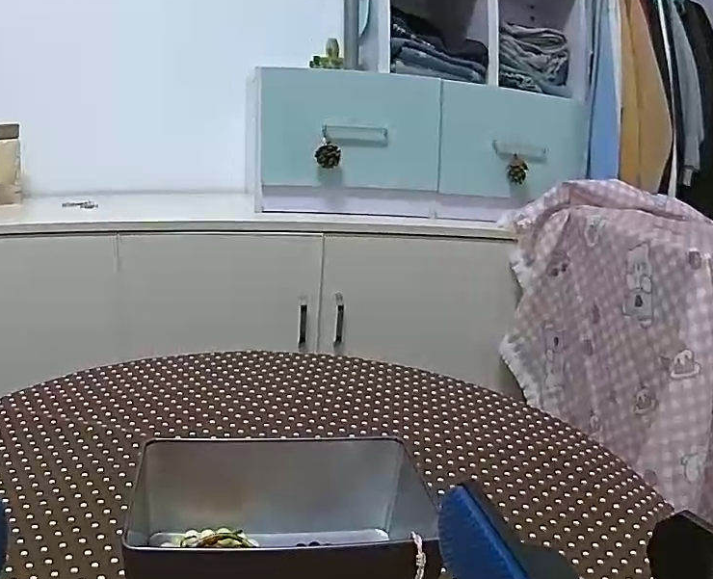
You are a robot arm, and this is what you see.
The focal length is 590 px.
range to the surface at (509,173)	1235 mm.
the surface at (183,160) depth estimate	1421 mm.
the surface at (240,190) distance to camera	1474 mm.
range to the surface at (609,83)	1191 mm.
depth of the surface at (354,311)	1133 mm.
